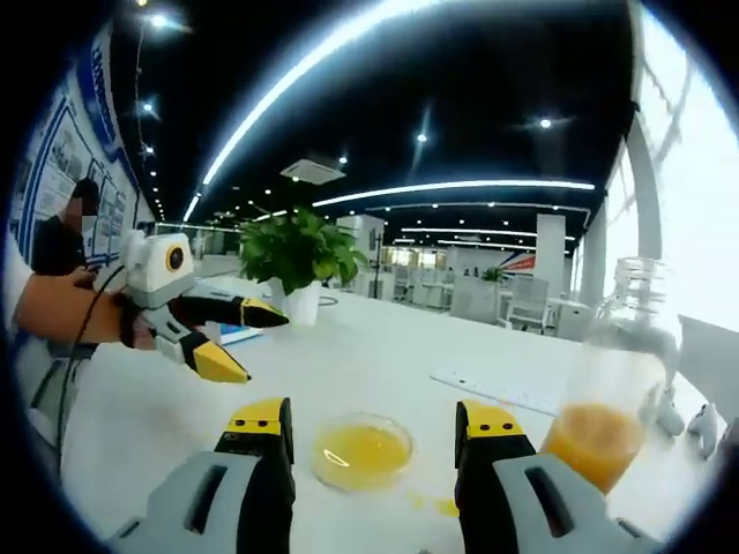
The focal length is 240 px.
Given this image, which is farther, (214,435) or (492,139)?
(492,139)

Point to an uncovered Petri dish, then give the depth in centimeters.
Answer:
(363,453), 20.7 centimeters

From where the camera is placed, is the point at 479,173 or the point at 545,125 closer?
the point at 545,125

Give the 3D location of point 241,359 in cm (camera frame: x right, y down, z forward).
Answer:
(-24.8, 13.1, 37.3)

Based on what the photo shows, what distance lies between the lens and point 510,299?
2477 millimetres

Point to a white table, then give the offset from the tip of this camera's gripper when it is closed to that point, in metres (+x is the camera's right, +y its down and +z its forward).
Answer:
[346, 358], offset (-0.079, 0.089, 0.342)

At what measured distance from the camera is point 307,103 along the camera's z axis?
7.349 feet

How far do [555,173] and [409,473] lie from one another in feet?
14.066

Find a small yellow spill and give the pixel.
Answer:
(448, 507)

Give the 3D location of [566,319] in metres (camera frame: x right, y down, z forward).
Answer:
(2.043, 0.365, 2.125)

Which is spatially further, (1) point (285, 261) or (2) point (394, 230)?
(2) point (394, 230)

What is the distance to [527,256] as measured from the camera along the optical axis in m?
4.611

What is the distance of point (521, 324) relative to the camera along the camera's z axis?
7.946ft

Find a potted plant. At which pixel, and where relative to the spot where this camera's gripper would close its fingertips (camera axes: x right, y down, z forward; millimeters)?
(298, 256), offset (-210, -126, 439)

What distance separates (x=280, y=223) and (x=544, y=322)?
2.721 m

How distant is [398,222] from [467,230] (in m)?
1.555

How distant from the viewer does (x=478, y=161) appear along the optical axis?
3.193 metres

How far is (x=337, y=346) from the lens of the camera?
0.526m

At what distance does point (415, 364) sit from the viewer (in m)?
0.471

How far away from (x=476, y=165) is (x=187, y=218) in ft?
22.403

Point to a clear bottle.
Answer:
(610,398)

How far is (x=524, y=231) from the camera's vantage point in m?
4.688
